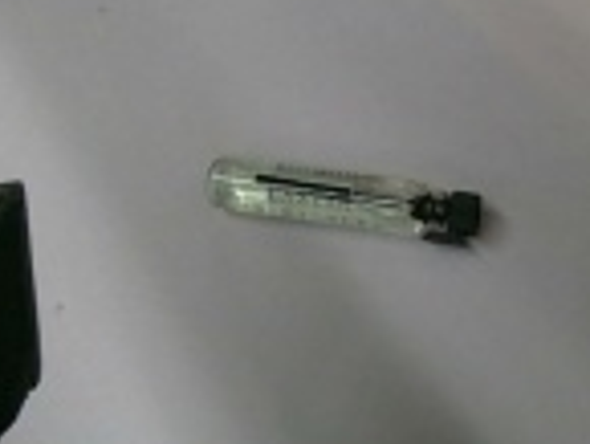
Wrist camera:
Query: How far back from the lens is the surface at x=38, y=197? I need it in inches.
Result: Depth: 7.5 in.
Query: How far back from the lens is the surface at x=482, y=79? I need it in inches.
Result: Depth: 7.0 in.
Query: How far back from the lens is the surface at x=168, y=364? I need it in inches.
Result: Depth: 6.5 in.
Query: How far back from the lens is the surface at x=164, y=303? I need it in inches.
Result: Depth: 6.8 in.
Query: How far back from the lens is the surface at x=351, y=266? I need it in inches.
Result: Depth: 6.6 in.
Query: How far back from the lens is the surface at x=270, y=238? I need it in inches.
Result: Depth: 6.8 in.
